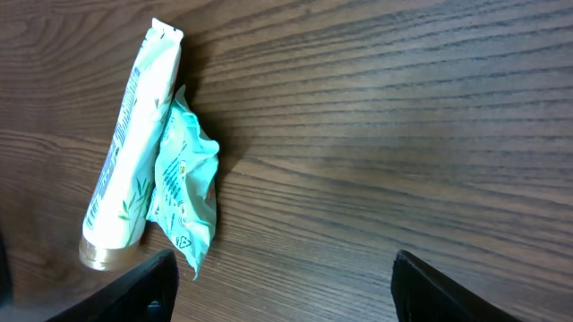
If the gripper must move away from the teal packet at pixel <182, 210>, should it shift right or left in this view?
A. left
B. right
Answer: B.
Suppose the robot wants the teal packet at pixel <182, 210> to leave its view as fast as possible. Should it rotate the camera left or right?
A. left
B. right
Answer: B.
